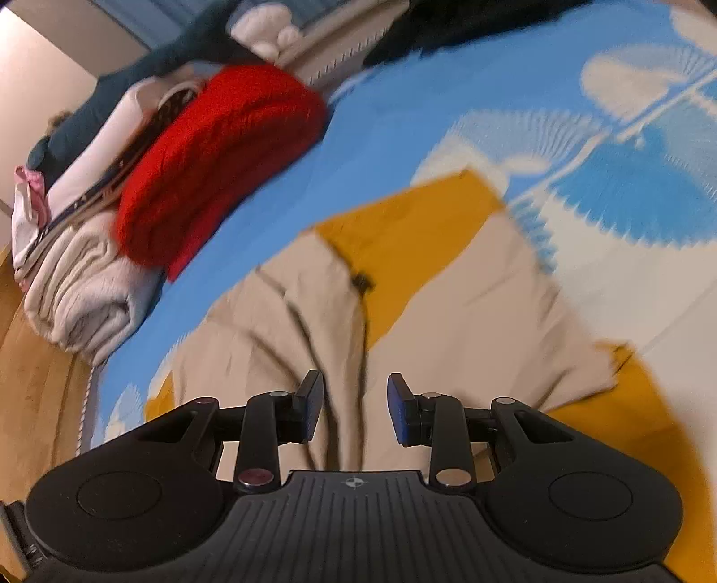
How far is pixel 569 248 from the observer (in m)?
0.236

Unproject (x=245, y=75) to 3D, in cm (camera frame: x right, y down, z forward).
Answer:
(-24.9, -50.2, 60.2)

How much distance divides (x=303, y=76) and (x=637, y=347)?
1.154 metres

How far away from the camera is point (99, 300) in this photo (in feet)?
2.392

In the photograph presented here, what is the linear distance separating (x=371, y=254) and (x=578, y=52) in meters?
0.462

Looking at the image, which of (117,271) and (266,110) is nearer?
(266,110)

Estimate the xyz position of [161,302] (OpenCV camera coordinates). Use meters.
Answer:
(-0.511, 0.008, 0.779)

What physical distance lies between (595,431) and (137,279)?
0.957 meters

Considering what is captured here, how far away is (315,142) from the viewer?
65.1 centimetres

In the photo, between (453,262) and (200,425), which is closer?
(200,425)

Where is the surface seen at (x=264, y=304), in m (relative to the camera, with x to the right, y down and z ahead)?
(-0.109, 0.006, 0.388)

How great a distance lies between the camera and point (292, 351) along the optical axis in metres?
0.329

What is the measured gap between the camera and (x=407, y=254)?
323 mm

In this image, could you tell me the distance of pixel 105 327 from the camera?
82.9 centimetres

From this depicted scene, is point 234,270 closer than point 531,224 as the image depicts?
No

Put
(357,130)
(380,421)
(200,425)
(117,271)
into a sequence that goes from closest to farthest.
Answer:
(200,425)
(380,421)
(357,130)
(117,271)

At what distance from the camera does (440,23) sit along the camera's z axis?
558mm

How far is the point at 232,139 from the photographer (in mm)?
576

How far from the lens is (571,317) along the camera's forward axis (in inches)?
7.58

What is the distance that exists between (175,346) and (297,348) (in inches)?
16.28

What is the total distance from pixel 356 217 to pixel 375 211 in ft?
0.090

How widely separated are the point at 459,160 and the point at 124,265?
2.746 ft

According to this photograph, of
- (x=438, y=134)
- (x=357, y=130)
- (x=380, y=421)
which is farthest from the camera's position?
(x=357, y=130)
